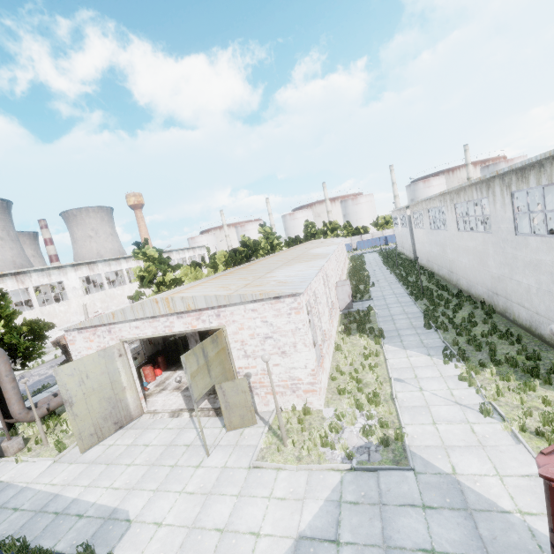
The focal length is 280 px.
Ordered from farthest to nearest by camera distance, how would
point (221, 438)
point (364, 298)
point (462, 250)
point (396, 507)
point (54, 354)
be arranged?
point (54, 354) → point (364, 298) → point (462, 250) → point (221, 438) → point (396, 507)

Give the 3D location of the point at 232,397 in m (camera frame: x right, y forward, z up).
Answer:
(-1.76, 11.08, -4.75)

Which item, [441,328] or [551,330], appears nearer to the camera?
[551,330]

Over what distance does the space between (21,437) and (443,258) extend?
3190 centimetres

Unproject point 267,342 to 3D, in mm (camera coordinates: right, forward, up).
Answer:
(-393, 11666, -2739)

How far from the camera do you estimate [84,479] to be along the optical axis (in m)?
10.5

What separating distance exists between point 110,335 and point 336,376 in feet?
37.0

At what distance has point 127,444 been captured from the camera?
12083mm

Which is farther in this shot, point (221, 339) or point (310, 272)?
point (310, 272)

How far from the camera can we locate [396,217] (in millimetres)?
51008

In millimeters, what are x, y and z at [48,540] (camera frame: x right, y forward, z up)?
(-6678, 8238, -7718)

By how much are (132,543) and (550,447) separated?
9828 mm

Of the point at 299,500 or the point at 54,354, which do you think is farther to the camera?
the point at 54,354

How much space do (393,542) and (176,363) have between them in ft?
55.6

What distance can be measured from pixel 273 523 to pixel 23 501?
9501 millimetres

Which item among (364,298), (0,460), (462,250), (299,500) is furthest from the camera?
(364,298)

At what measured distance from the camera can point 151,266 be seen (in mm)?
27288

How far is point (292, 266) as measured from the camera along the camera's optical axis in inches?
717

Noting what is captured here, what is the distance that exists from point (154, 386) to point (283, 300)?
36.9 ft

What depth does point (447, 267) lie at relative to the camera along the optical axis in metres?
25.4

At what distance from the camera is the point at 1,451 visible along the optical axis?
1320cm

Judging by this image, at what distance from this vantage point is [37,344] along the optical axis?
16262mm

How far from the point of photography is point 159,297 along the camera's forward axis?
40.6ft
